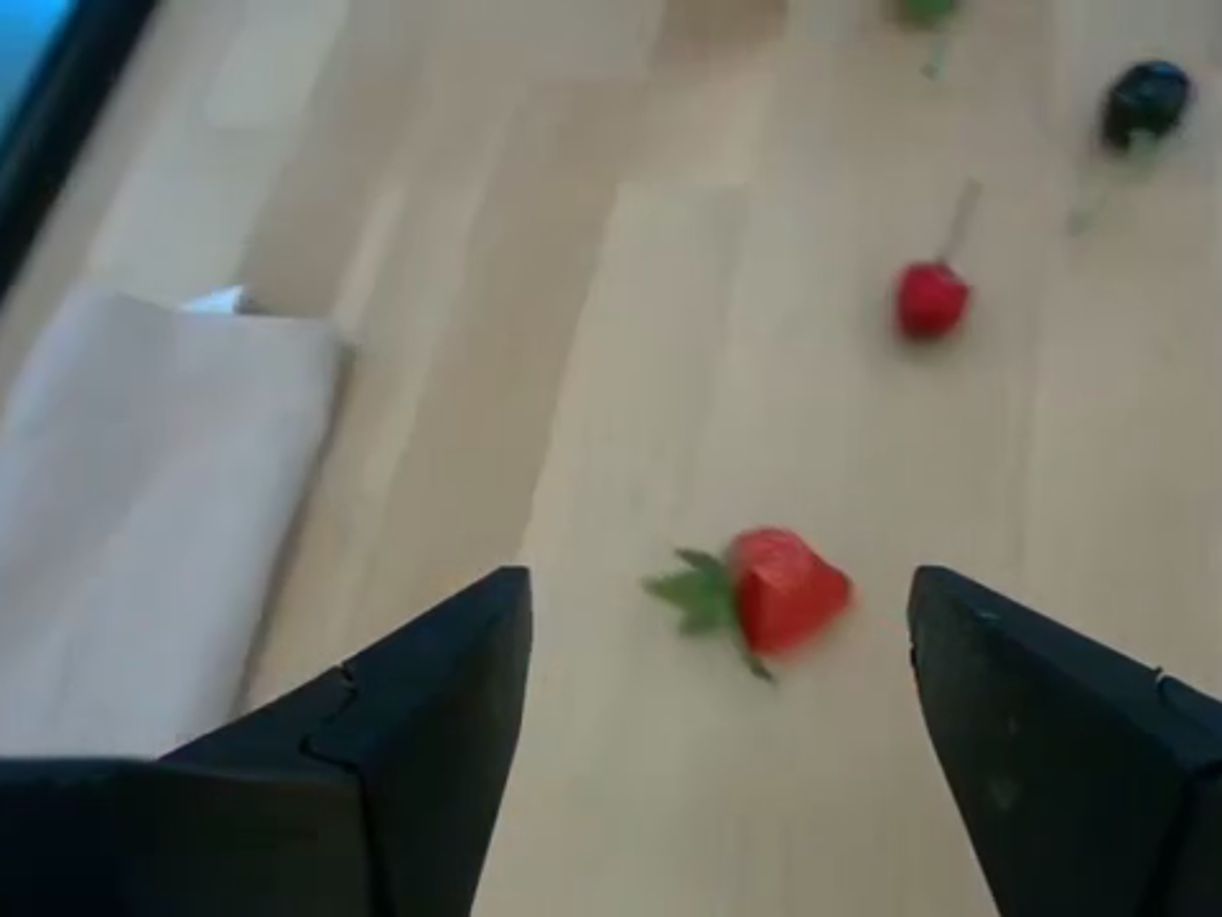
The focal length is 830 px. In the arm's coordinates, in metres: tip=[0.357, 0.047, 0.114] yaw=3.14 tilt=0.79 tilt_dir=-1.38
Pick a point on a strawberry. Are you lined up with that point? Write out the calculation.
Strawberry: at (765, 594)
Going straight down, the gripper lands at: (777, 724)
Gap right in the image ~ 0.000 m
Gap up in the image ~ 0.029 m
Image right, in the arm's axes = (cos(yaw), sin(yaw)) = (cos(3.14), sin(3.14)) = (-1.000, 0.002)
Image up, in the arm's axes = (-sin(yaw), cos(yaw)) = (-0.002, -1.000)
Move = gap right * image right + gap up * image up = 0.000 * (-1.000, 0.002) + 0.029 * (-0.002, -1.000) = (0.000, -0.029) m
Goal = tip + move = (0.357, 0.047) + (0.000, -0.029) = (0.357, 0.018) m
Distance to move = sqrt(0.000**2 + (-0.029)**2) = 0.029 m
Lined up (within 0.02 m)? 0.029 >= 0.02, so no
